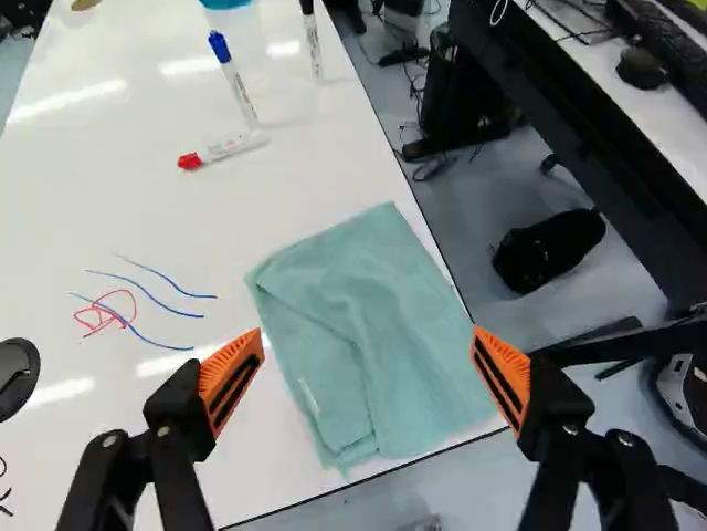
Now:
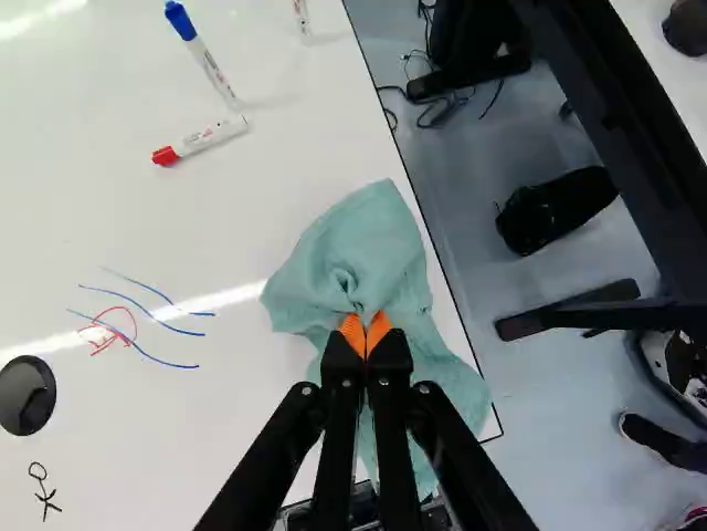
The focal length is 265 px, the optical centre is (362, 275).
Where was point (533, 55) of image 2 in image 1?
[512, 124]
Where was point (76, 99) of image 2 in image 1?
[117, 119]
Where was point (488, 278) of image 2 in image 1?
[490, 316]
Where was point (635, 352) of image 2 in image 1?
[652, 393]
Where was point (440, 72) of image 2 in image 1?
[431, 137]
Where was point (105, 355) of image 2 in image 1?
[99, 337]
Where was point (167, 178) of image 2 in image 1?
[189, 180]
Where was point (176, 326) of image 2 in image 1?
[176, 309]
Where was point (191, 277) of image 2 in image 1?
[199, 262]
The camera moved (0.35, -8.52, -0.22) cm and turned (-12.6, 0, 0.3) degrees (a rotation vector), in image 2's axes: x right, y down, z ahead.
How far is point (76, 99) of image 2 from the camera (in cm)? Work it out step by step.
Same point in image 1: (117, 119)
Lens distortion: too large to triangulate
Depth by eye ≈ 34.6 cm
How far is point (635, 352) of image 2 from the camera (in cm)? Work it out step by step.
Same point in image 1: (652, 393)
Lens distortion: too large to triangulate
Depth by eye ≈ 102.8 cm
